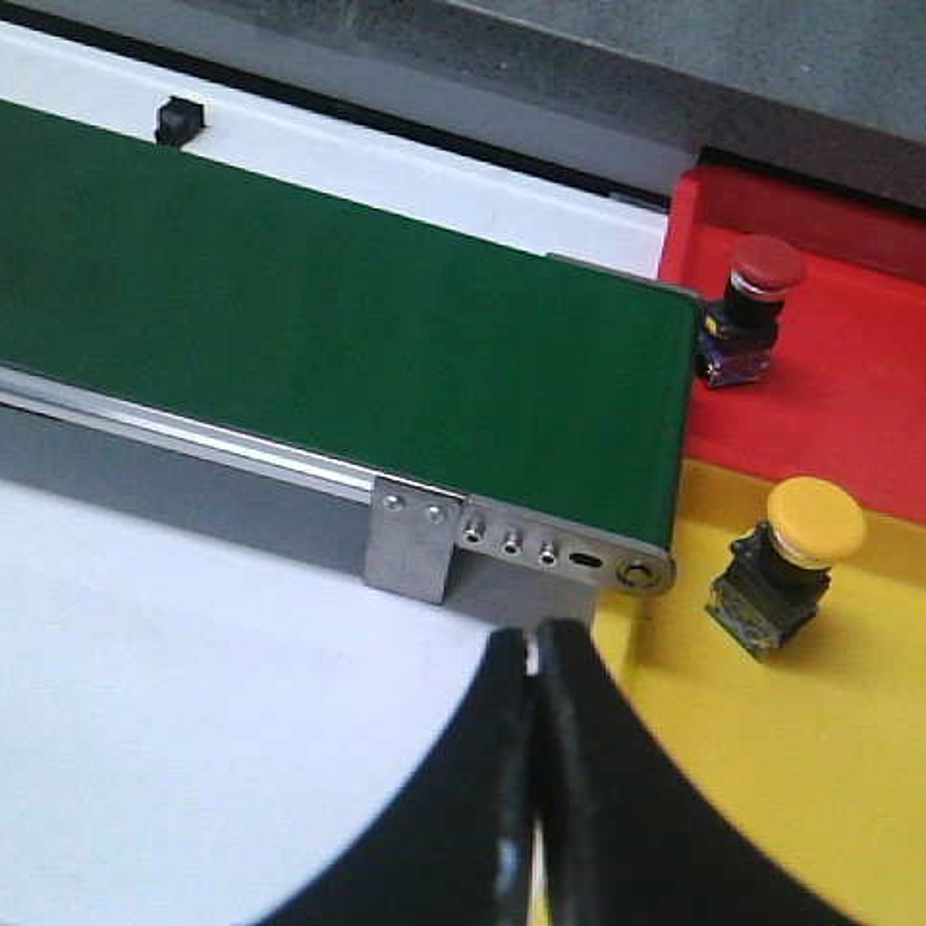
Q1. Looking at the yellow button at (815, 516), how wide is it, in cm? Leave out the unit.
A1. 3.6

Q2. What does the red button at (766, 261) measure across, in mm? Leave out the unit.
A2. 35

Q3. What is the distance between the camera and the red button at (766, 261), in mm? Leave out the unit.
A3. 462

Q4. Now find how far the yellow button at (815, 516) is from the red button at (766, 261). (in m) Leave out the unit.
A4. 0.157

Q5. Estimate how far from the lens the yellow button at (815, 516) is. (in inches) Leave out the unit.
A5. 14.0

